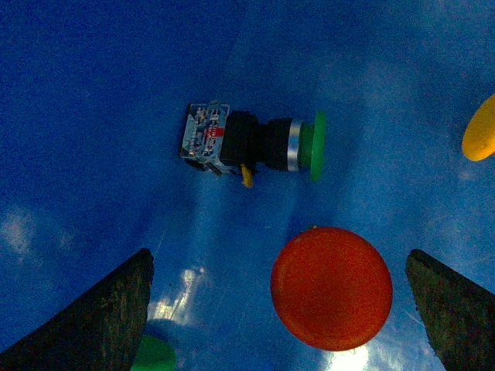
Operator: Relative to my gripper, is the red button seen at column 332, row 288 on the left or the right?
[1] left
[2] right
Robot: [2] right
Operator: The gripper tips — how far from the green button seen at column 255, row 144?
[1] 1 centimeter
[2] 8 centimeters
[3] 4 centimeters
[4] 2 centimeters
Robot: [2] 8 centimeters
